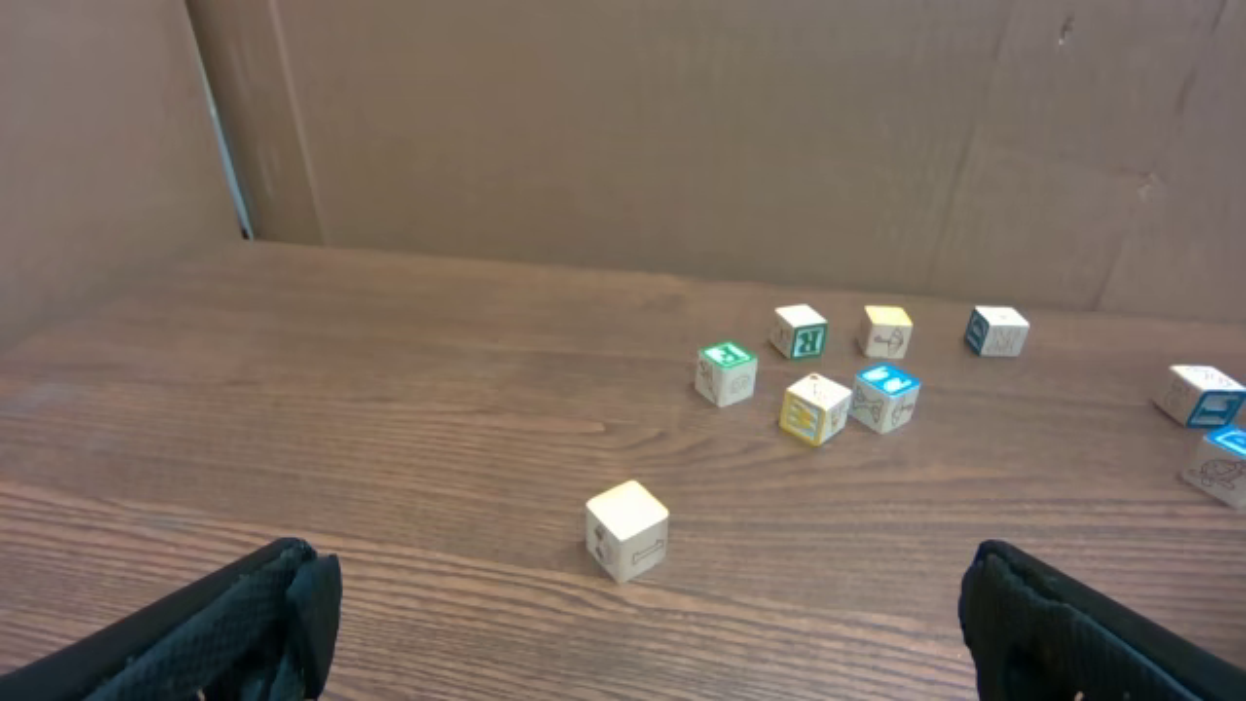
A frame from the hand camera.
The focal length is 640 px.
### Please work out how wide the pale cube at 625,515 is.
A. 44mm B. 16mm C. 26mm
A.

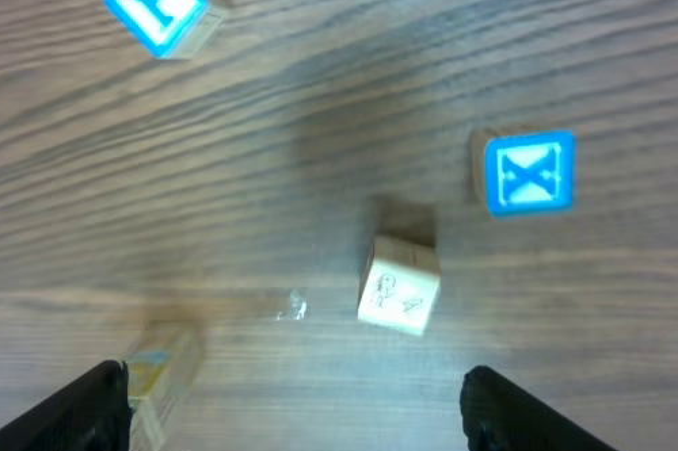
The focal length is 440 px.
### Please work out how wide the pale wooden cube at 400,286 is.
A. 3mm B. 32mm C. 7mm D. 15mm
B.

